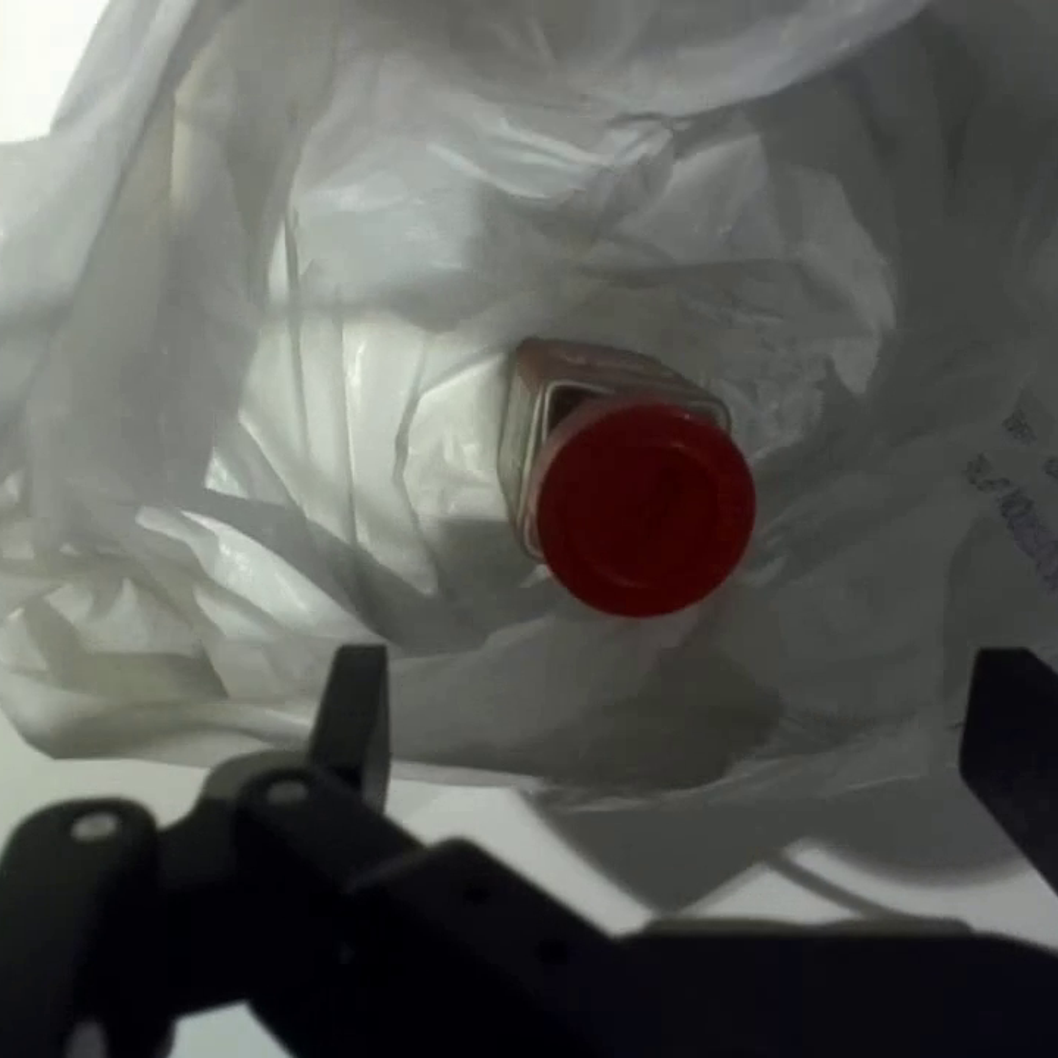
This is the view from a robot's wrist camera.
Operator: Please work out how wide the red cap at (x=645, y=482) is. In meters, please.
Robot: 0.043 meters
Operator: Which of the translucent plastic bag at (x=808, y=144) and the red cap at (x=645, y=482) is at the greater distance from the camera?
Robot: The translucent plastic bag is deeper.
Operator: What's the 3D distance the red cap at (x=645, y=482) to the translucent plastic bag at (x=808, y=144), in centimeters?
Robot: 14.1 centimeters
